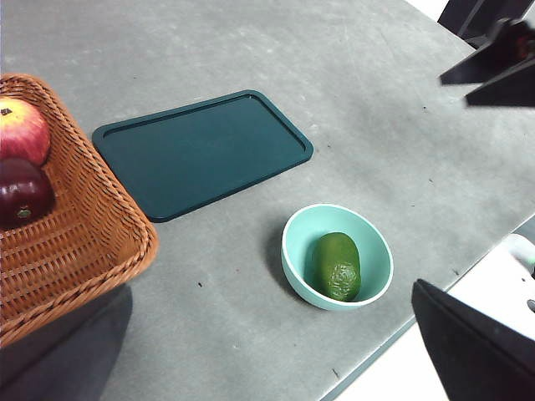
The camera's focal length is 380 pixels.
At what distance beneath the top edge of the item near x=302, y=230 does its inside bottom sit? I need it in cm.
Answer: 4
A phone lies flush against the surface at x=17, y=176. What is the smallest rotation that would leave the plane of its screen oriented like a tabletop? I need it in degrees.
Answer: 19
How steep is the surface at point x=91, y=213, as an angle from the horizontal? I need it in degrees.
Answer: 67
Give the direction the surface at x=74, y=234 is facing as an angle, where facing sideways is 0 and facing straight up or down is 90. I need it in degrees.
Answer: 89
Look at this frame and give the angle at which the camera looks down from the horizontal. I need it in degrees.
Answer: 49
